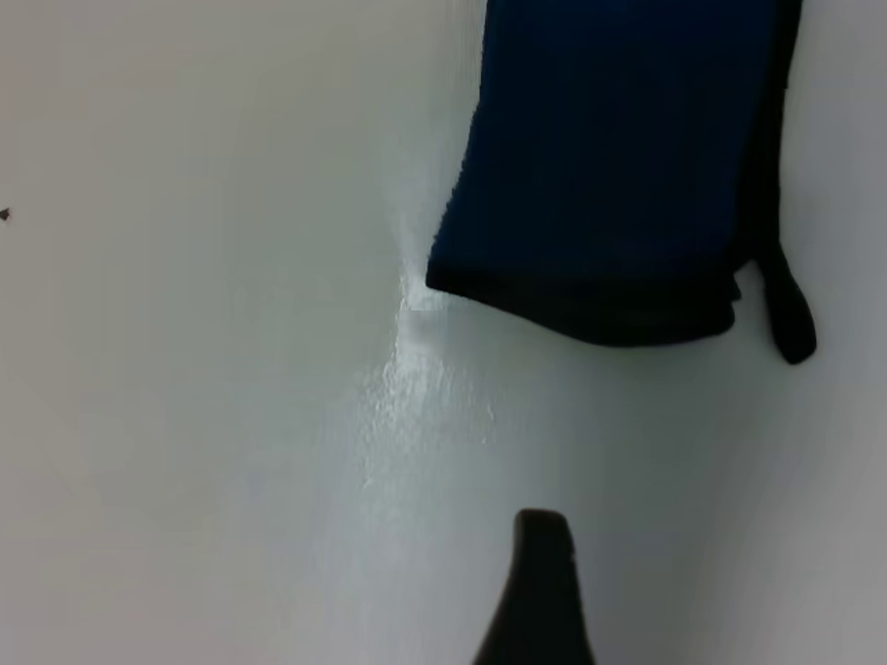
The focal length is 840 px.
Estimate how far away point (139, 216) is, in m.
0.290
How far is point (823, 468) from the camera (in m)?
0.296
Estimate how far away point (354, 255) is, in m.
0.290
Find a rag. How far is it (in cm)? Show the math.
Position in the image: (624, 166)
Endpoints: (458, 182), (779, 182)
Size in pixels = 779 - 458 = 321 px
Real size ≈ 10.8 cm
Depth = focal length × real size / size in pixels = 840 × 10.8 / 321 = 28.3 cm
